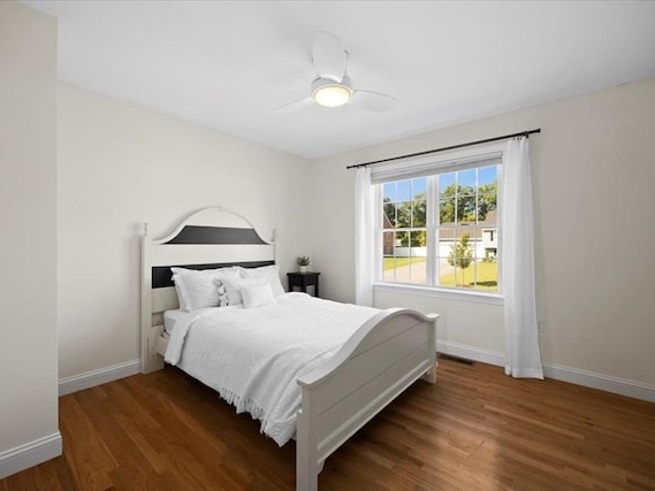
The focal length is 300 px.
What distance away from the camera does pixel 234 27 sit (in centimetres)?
184

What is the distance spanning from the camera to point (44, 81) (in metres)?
1.69

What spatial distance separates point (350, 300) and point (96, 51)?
3725mm

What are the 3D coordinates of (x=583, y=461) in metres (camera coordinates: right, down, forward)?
(1.49, 1.26, 1.82)

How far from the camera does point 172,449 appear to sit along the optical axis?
1824 millimetres

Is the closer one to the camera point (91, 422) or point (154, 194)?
point (91, 422)

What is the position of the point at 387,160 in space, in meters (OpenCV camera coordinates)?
(0.76, -1.10, 3.92)

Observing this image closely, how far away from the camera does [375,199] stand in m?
4.21

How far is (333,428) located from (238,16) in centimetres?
242

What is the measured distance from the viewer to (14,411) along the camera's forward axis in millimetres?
1596

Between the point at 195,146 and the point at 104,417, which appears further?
the point at 195,146

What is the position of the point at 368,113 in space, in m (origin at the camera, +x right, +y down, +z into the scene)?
(0.43, -1.38, 3.16)

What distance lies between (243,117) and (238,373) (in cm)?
253

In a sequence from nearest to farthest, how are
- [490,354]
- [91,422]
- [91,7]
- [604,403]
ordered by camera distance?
[91,7]
[91,422]
[604,403]
[490,354]

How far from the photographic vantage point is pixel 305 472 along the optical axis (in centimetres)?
147

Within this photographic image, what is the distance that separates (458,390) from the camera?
2.66 meters

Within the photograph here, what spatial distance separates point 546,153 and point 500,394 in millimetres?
2239

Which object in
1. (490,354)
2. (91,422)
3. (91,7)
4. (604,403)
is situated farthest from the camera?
(490,354)

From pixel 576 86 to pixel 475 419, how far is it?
2.83 metres

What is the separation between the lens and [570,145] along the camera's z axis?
282 cm

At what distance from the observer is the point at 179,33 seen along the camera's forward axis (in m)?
1.89

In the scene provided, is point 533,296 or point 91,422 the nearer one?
point 91,422

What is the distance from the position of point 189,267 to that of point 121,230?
2.40 feet
